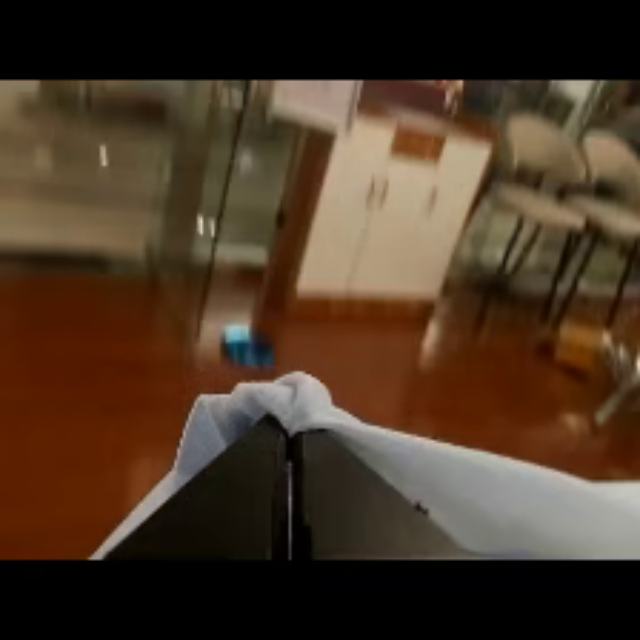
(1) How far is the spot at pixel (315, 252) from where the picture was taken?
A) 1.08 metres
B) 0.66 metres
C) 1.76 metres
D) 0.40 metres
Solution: C
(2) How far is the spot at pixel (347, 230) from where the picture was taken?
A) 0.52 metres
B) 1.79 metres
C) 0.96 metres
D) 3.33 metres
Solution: B
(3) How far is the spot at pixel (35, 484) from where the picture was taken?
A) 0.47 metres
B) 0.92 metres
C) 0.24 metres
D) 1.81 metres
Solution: B
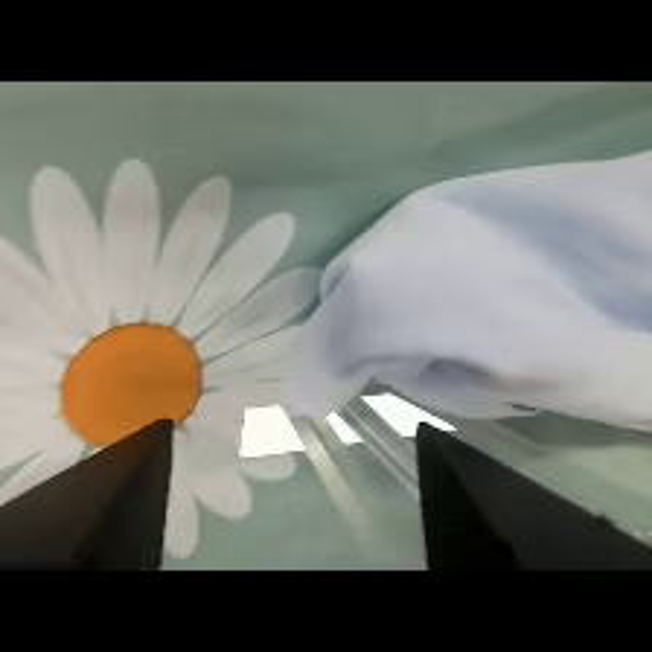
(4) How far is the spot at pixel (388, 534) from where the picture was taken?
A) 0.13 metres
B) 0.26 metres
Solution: B
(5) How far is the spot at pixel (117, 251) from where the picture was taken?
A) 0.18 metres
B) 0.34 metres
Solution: A
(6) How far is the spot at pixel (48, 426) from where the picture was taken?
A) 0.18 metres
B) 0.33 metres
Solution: A
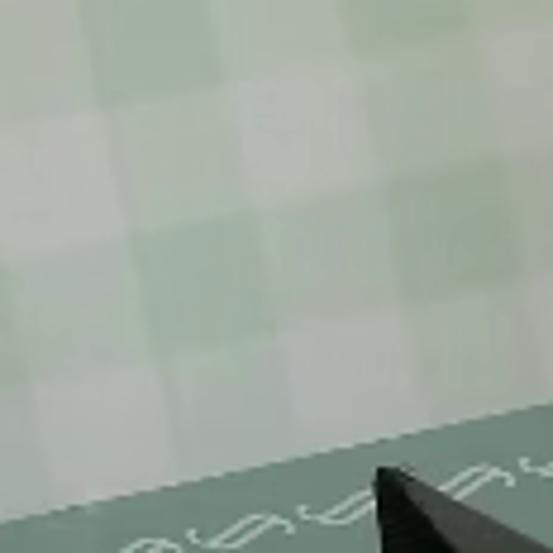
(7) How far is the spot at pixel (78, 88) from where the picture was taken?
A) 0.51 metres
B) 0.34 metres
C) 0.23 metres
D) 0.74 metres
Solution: B
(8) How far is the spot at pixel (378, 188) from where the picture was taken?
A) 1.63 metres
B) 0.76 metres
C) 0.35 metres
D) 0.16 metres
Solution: C
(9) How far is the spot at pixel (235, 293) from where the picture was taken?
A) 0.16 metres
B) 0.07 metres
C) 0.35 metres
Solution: C
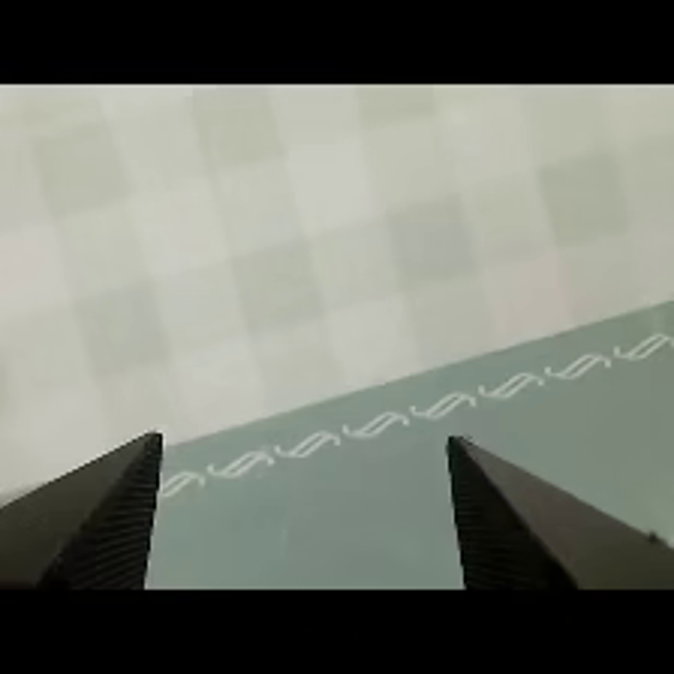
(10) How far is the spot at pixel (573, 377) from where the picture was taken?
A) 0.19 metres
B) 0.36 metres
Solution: B
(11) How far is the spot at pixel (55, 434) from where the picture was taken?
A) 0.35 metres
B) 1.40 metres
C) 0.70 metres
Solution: A
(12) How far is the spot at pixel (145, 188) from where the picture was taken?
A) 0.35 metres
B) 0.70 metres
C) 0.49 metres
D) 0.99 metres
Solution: A
